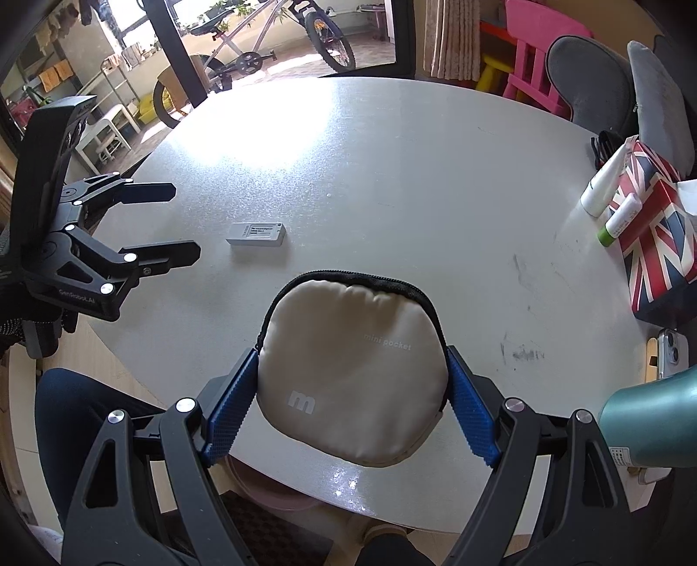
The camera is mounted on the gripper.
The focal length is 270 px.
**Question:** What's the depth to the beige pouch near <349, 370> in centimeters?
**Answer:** Approximately 10.1 centimeters.

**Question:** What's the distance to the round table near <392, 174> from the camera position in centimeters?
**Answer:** Approximately 24.5 centimeters.

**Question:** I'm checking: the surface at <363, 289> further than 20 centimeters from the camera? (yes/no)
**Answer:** No.

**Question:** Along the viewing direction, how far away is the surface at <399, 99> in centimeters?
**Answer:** Approximately 31.3 centimeters.

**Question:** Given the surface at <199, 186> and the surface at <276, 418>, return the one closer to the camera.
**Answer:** The surface at <276, 418>.

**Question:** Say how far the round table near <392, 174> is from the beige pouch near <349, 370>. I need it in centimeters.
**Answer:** Approximately 20.5 centimeters.

